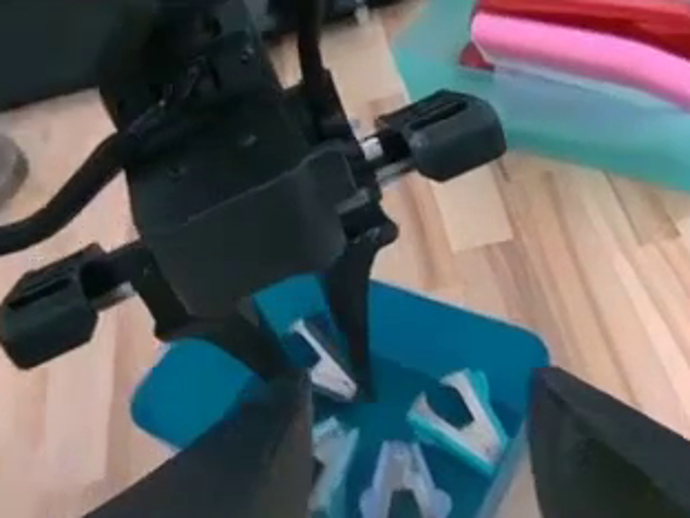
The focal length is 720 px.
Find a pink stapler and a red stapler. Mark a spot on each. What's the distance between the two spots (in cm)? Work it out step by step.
Pink stapler: pixel (609, 76), depth ≈ 45.2 cm
Red stapler: pixel (598, 23), depth ≈ 49.5 cm
Difference in the image plane ≈ 5.0 cm
Depth difference = 49.5 - 45.2 = 4.3 cm
Total distance = √(difference in the image plane² + depth difference²) = √(5.0² + 4.3²) = 6.6 cm
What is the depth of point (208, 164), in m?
0.190
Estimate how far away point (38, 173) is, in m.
0.615
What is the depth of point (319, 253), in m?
0.191
